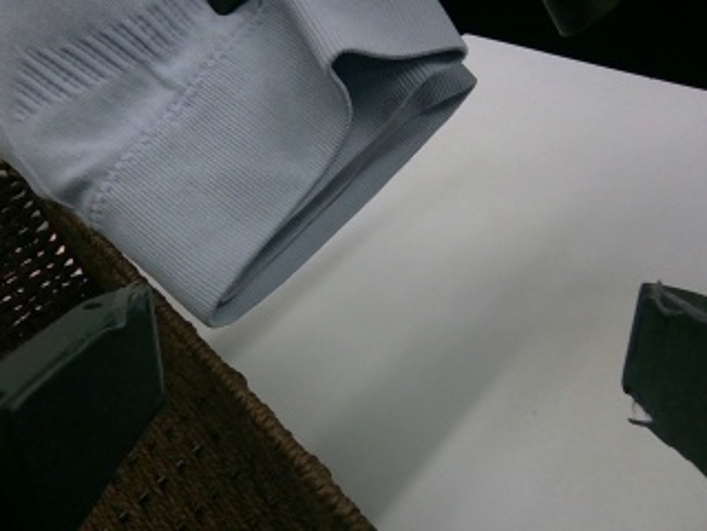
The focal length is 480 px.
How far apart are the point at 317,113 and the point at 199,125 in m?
0.040

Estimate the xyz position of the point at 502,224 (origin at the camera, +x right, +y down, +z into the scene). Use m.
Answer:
(0.123, -0.034, 0.397)

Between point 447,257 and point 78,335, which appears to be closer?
point 78,335

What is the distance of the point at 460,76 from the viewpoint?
19.7 cm

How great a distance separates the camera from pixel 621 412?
0.280 meters

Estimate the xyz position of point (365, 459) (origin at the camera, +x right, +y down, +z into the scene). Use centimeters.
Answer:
(0.7, 11.0, 27.2)

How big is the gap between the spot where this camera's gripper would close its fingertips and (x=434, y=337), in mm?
221

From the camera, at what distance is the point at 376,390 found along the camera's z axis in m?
0.302

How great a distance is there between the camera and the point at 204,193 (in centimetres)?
16.4

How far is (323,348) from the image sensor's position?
327 mm

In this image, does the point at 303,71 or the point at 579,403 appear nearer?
the point at 303,71

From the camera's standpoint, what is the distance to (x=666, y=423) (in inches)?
3.20

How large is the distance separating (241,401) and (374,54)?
0.124 metres

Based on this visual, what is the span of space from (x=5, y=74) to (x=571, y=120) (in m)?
0.488

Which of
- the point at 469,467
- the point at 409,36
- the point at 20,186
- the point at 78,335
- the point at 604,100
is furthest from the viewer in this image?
the point at 604,100

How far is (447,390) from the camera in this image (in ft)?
0.977

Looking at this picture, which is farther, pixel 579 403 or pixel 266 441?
pixel 579 403

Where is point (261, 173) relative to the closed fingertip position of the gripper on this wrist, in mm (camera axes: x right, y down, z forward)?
(-42, -39, 53)

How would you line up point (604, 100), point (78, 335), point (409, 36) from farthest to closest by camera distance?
point (604, 100), point (409, 36), point (78, 335)

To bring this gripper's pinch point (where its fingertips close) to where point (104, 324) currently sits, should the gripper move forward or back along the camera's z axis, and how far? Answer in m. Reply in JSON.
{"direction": "back", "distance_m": 0.043}

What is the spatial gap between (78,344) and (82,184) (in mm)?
115

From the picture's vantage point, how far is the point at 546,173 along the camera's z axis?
0.438 meters

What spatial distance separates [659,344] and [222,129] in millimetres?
142

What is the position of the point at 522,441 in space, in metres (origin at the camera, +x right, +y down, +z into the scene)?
(0.097, 0.101, 0.273)

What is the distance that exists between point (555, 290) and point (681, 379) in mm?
284

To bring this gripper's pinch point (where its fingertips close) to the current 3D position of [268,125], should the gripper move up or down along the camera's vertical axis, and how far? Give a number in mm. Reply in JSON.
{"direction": "up", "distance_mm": 56}

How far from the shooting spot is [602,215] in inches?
15.50
